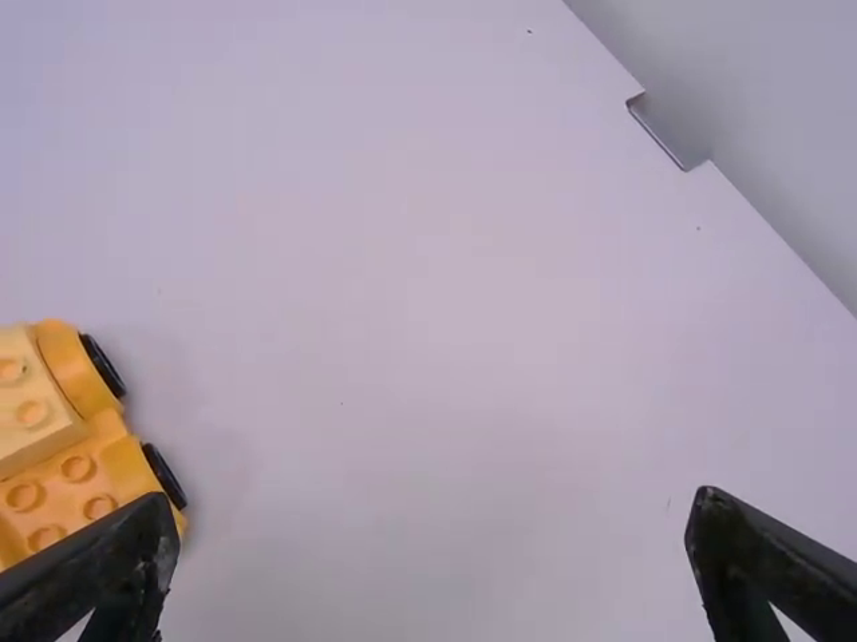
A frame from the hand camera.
Question: If someone slid the yellow vehicle farther out on the gripper's same side, would it move left or right as seen by the camera?
Answer: left

Question: To separate the lighter yellow block near (40,424) from the gripper, is it good advice to move the lighter yellow block near (40,424) toward the camera image's left?
Answer: yes

Question: With pixel x increasing to the right, is the image centre's x minus the yellow vehicle's x-coordinate negative or positive?
Answer: positive

Question: Is the statement 'the lighter yellow block near (40,424) is to the left of the gripper, as the camera sees it' true or false?
Answer: true

